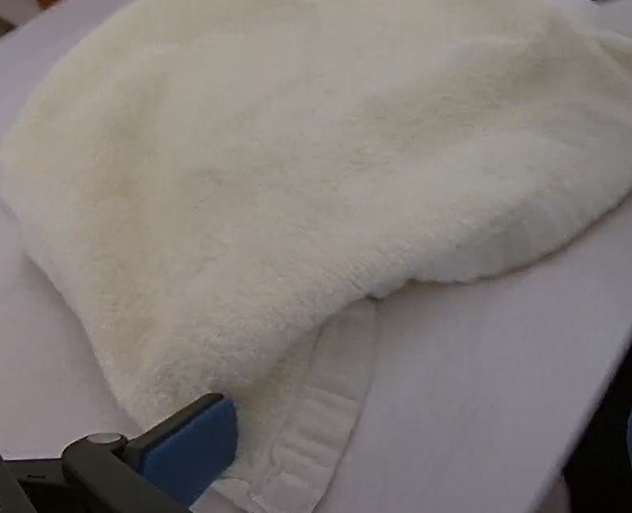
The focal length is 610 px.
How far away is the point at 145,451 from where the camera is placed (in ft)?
0.34

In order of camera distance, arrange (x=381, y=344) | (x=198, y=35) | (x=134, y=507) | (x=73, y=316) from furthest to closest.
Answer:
1. (x=198, y=35)
2. (x=73, y=316)
3. (x=381, y=344)
4. (x=134, y=507)

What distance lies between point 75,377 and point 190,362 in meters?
0.04

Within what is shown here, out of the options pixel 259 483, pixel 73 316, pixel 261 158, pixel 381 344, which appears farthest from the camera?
pixel 261 158

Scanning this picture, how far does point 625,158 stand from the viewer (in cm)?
20.6

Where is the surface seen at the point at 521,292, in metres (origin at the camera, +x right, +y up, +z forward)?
(0.061, -0.011, 0.174)

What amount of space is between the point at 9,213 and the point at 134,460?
0.542 ft

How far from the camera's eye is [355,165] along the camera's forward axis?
0.21 metres

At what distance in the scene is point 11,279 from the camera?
8.04 inches

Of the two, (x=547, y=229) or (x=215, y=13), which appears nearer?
(x=547, y=229)

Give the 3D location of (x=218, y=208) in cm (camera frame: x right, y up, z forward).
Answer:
(-3.4, 1.6, 20.9)

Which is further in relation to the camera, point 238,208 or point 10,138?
point 10,138

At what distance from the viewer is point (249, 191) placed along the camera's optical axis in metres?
0.21

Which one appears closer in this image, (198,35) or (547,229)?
(547,229)

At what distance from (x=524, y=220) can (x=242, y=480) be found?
0.390 feet

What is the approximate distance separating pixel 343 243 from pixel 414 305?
0.106ft

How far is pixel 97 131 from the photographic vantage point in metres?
0.24

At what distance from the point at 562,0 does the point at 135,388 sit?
27.8 centimetres

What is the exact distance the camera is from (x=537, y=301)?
17.2cm

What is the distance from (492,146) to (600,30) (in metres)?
0.11

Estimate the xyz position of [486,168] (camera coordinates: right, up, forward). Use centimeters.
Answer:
(6.0, 3.1, 20.9)

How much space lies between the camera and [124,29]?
0.903 feet

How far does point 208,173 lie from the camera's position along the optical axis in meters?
0.22
